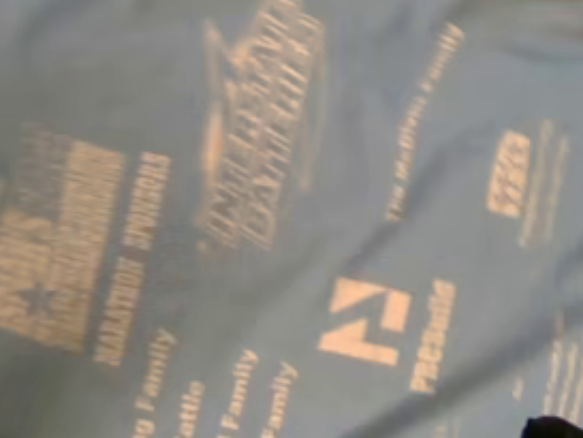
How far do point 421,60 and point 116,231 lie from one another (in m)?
0.17

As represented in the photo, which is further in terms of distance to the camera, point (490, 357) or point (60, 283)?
point (490, 357)

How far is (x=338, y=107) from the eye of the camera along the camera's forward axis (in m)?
0.34

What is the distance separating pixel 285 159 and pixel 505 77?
0.12 meters

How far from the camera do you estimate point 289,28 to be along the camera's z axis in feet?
1.07

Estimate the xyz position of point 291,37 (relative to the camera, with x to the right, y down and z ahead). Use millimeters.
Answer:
(-1, -85, 327)

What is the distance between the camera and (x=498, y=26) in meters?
0.36

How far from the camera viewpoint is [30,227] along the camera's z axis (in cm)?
29.6

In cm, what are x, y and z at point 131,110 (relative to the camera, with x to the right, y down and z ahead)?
(-7.3, -4.9, 30.6)

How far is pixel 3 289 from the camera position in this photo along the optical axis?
0.966ft

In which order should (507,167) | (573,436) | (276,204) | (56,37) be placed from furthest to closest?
(507,167) > (276,204) > (56,37) > (573,436)

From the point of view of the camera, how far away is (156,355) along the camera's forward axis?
0.32 m

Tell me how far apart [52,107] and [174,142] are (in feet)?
0.19

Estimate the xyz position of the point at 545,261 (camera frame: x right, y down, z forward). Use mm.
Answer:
(127, 21, 375)

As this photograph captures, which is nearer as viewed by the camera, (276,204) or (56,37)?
(56,37)

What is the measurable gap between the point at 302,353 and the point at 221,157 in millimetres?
102

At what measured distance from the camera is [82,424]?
30.9 cm

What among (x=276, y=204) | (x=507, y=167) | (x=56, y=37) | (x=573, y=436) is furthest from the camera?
(x=507, y=167)

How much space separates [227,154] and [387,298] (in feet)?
0.35

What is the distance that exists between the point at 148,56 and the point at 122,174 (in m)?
0.06

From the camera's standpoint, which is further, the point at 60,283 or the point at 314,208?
the point at 314,208

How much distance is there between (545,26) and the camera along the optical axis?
366 millimetres

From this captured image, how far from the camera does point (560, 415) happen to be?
38.4 cm
